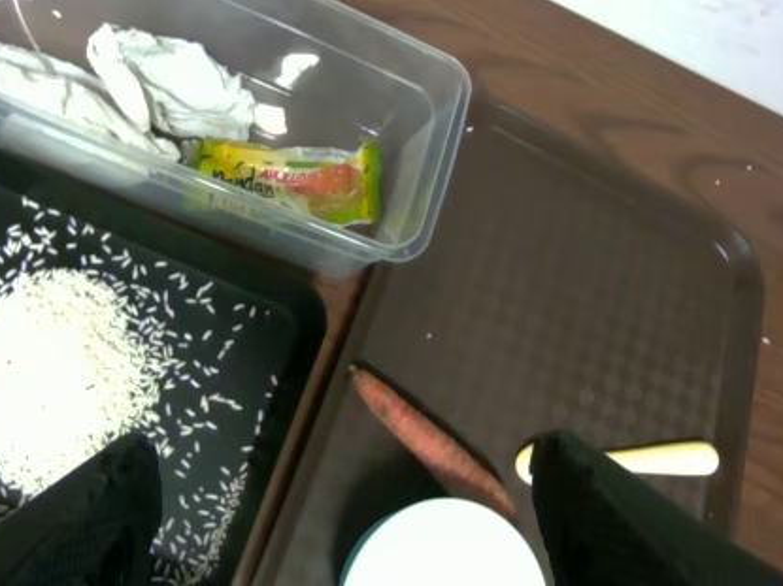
Along the gripper's pointing direction, would the carrot lie beyond a 20 in advance? Write 1 for yes and 0 for no.
=> 0
Do we move right or left to line up with the carrot?
=> right
